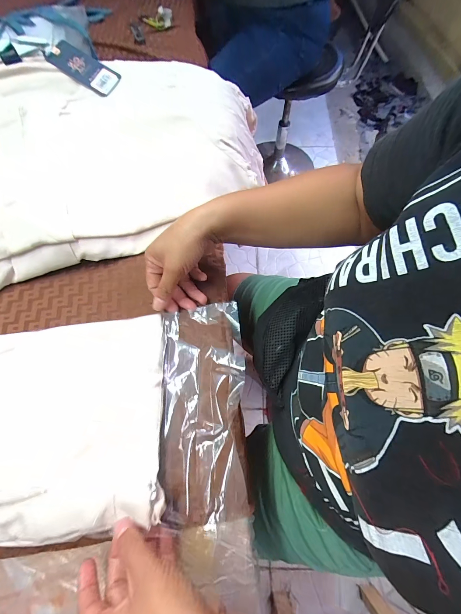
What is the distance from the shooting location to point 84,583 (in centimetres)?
22.1

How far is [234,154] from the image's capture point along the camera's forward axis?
0.395 meters

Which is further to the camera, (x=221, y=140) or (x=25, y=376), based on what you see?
(x=221, y=140)

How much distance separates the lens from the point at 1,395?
0.959ft

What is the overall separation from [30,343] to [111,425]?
0.490 ft

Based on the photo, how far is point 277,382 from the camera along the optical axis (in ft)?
1.142

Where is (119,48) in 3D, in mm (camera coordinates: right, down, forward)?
(-249, -582, 599)

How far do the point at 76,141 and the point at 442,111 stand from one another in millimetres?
426

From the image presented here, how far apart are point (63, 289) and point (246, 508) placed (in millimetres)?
345

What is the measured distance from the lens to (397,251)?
170 millimetres

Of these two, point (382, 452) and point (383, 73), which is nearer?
point (382, 452)

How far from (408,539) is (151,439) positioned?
0.711ft

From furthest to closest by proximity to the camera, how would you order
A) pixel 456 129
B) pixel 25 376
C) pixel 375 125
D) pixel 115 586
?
pixel 375 125, pixel 25 376, pixel 115 586, pixel 456 129

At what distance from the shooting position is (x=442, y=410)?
0.147 m

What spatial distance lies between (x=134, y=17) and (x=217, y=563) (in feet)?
3.536

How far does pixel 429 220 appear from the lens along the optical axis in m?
0.154

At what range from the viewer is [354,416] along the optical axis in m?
0.181

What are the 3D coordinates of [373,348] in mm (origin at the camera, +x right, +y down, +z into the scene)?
(98, 29, 182)

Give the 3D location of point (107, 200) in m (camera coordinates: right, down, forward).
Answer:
(-0.167, -0.145, 0.362)

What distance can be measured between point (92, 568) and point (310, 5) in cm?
130.0

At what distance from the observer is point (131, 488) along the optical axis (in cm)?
24.1

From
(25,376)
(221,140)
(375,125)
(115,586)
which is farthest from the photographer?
(375,125)

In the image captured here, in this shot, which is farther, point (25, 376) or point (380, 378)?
point (25, 376)
